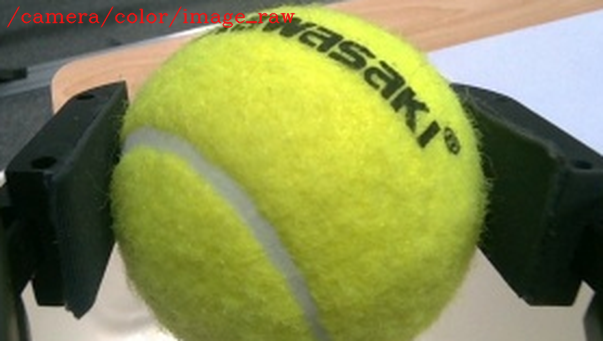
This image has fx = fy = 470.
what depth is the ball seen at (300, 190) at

55 mm

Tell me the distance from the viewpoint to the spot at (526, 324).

280 mm

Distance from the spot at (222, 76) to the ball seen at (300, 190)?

18 mm

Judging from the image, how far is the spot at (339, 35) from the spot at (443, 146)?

20 mm

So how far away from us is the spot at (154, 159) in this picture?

61 mm

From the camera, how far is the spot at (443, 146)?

63 mm

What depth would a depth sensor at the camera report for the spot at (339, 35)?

63 mm

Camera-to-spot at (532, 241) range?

84 mm

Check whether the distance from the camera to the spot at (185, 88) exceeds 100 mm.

No

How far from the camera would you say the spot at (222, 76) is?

59 mm

